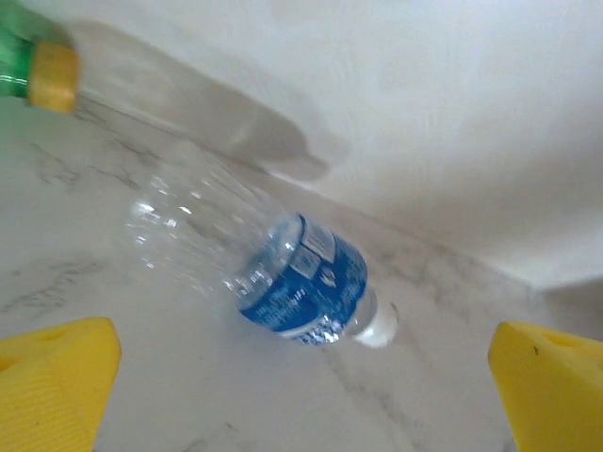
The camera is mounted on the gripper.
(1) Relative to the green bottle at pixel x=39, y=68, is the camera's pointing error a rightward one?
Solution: yes
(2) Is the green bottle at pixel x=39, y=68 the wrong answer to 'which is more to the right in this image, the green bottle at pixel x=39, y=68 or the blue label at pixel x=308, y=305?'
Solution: yes
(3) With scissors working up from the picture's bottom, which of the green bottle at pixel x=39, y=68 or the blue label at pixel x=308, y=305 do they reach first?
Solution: the blue label
